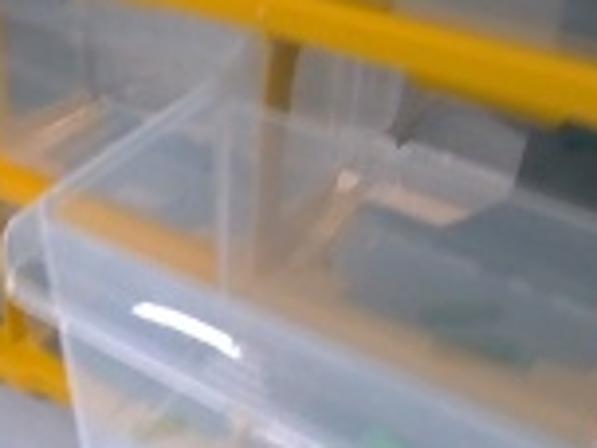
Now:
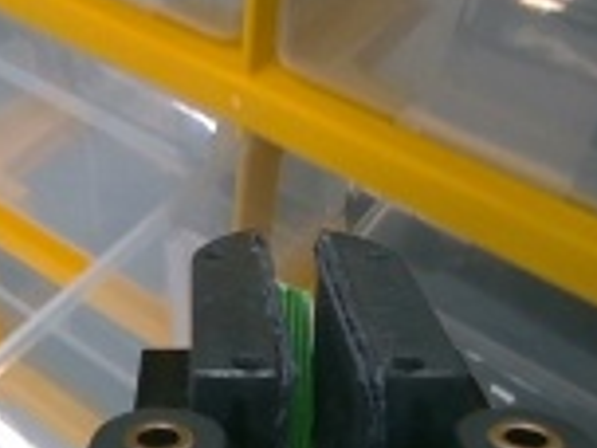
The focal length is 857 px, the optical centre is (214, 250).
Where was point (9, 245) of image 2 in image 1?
hidden
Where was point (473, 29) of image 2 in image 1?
out of view
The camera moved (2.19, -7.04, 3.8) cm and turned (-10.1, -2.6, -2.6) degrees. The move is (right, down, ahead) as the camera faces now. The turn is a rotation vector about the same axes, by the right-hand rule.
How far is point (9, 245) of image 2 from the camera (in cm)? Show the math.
In image 1: hidden, so can't triangulate
Depth by eye ≈ 27.5 cm
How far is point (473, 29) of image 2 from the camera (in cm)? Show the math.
In image 1: out of view, so can't triangulate
Depth by eye ≈ 14.0 cm
